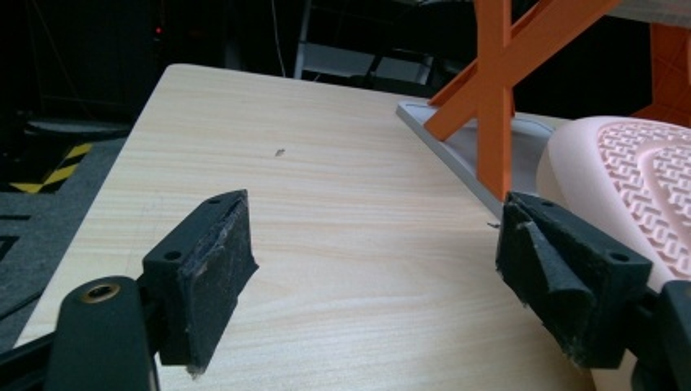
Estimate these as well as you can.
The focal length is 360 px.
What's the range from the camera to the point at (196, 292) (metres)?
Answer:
roughly 0.068 metres
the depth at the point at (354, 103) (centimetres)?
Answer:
roughly 44.4 centimetres
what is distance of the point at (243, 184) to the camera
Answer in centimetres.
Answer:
roughly 24.2 centimetres
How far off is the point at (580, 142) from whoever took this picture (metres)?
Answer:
roughly 0.141 metres
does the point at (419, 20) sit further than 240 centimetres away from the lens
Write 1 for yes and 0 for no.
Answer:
0
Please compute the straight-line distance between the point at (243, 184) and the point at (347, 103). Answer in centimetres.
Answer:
roughly 23.4 centimetres
